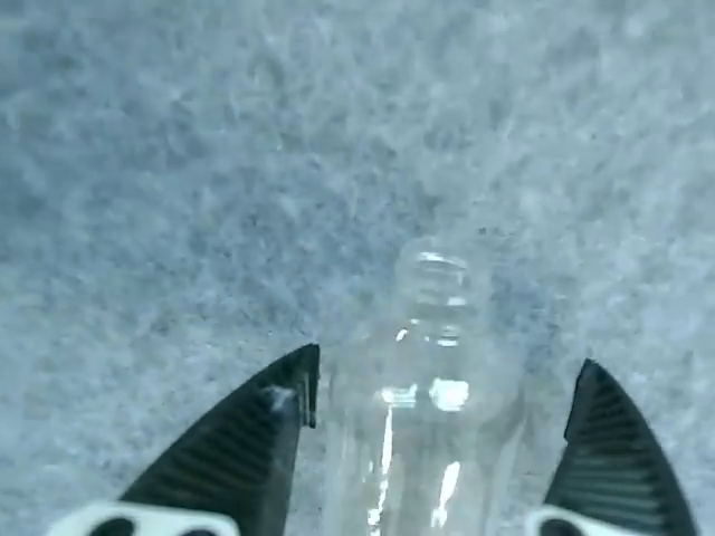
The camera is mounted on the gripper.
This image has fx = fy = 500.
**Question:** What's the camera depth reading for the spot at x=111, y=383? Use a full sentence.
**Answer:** From the lens, the spot at x=111, y=383 is about 13.5 centimetres away.

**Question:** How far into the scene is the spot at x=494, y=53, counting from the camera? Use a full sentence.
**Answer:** The spot at x=494, y=53 sits 10.2 centimetres from the camera.

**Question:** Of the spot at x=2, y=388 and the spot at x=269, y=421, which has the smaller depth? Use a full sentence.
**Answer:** Looking at the spot at x=2, y=388 and the spot at x=269, y=421, the camera sits closer to the spot at x=269, y=421.

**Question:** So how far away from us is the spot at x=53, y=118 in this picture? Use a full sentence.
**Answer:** In camera coordinates, the spot at x=53, y=118 has a depth of 10.9 centimetres.

